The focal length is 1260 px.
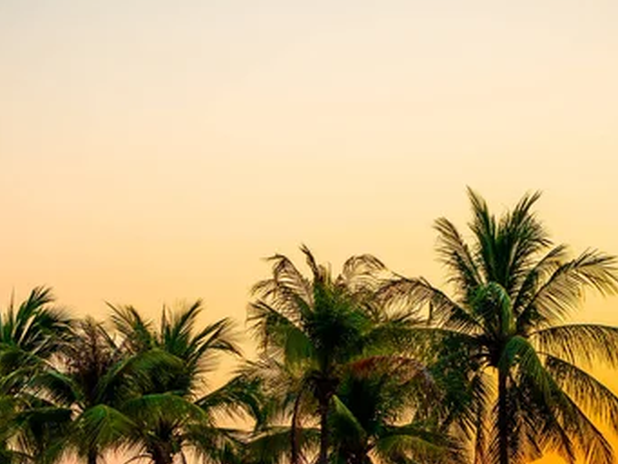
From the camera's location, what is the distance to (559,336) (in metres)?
38.3

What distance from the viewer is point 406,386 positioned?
37024 mm

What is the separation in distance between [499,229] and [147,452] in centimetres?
1350

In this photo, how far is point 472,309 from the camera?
37960mm

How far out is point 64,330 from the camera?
4791 cm

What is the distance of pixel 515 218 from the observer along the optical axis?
1551 inches

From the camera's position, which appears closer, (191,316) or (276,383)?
(276,383)

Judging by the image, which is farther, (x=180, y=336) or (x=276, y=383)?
(x=180, y=336)

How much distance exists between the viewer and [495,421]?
3838 cm

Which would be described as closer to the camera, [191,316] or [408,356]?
[408,356]

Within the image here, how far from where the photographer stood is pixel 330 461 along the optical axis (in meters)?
40.3

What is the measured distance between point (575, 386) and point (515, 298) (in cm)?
329

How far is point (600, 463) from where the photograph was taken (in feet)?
123

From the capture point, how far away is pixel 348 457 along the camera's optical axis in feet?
134

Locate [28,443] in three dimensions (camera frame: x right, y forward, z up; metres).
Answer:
(-9.51, 42.58, -7.15)

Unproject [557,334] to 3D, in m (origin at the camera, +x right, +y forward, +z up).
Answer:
(7.63, 38.37, -3.14)

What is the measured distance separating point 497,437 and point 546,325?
3.79 m

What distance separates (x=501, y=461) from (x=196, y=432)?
33.0 ft

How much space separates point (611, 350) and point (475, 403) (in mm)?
4416

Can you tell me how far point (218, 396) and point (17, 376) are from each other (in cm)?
746

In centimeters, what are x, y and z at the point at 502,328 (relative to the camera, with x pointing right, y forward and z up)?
(581, 3748, -290)
